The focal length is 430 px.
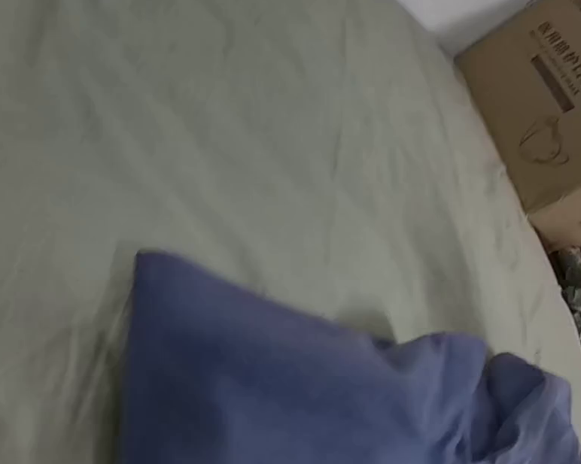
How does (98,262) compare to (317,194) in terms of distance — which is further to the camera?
(317,194)

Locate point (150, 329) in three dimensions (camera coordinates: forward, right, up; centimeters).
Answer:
(13.8, -4.8, -3.3)

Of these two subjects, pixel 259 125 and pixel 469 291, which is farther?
pixel 469 291

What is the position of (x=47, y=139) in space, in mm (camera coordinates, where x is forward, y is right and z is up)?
(150, -95, 39)

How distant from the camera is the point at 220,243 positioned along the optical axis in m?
0.189

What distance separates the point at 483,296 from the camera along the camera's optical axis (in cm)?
39.9

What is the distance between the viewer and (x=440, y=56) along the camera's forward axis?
3.273ft

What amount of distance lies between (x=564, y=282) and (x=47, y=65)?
3.573 ft

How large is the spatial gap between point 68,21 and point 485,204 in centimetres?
55.0

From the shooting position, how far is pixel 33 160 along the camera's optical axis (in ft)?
0.466

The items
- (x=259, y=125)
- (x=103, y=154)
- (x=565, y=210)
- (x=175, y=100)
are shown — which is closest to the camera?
(x=103, y=154)

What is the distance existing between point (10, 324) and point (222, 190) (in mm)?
118

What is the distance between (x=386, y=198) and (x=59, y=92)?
0.804 feet

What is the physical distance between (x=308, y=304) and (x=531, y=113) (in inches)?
38.90

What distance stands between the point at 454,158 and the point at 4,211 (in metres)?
0.541

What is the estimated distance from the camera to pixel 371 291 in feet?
0.841

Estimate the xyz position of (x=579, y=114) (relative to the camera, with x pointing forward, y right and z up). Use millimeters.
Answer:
(828, 666, 289)

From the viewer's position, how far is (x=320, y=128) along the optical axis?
310 millimetres

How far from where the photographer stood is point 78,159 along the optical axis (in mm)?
157

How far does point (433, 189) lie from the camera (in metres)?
0.424

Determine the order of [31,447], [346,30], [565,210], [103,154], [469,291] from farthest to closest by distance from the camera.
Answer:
[565,210] > [346,30] > [469,291] > [103,154] > [31,447]

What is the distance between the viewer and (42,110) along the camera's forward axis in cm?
15.4

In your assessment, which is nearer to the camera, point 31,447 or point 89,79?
point 31,447
